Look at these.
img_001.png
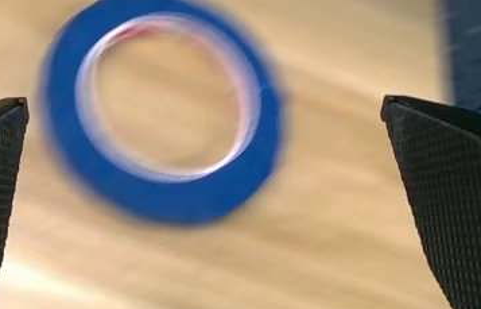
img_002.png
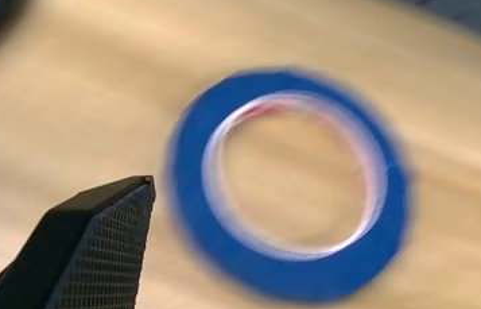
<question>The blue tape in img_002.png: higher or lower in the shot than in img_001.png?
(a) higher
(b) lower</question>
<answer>(b)</answer>
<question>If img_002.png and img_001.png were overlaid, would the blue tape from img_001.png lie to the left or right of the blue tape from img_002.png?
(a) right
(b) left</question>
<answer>(b)</answer>
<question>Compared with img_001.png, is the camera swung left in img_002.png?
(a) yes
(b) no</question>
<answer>(a)</answer>
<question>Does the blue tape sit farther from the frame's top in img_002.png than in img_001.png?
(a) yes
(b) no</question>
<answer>(a)</answer>
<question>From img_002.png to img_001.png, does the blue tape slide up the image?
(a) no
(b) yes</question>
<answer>(b)</answer>
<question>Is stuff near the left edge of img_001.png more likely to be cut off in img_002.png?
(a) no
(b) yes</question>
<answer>(a)</answer>
